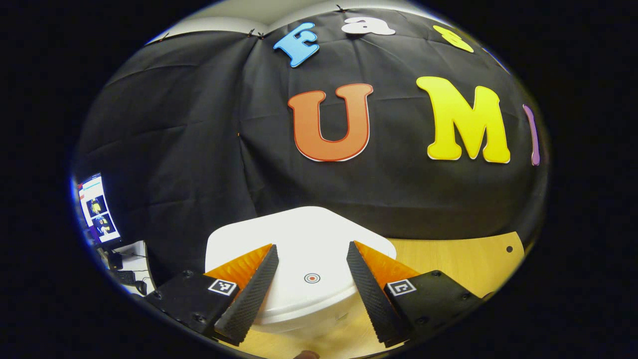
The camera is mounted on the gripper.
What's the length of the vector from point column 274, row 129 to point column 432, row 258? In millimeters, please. 760
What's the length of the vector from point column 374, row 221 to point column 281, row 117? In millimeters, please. 536
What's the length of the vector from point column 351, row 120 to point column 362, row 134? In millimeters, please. 62
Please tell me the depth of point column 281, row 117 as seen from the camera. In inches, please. 21.6
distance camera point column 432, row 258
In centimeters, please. 34.8
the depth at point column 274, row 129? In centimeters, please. 57.0
